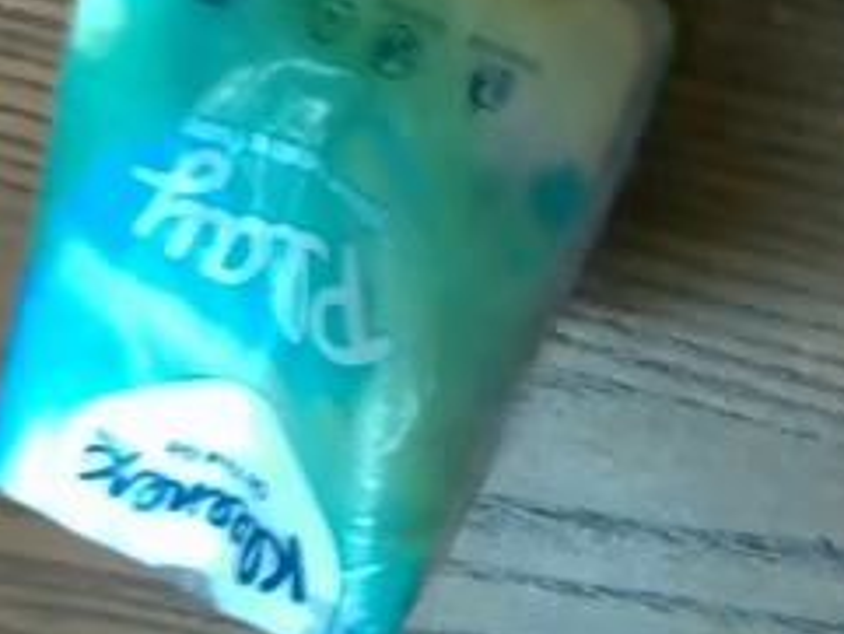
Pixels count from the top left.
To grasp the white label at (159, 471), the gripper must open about 0.030 metres.
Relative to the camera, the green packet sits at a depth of 0.092 metres.
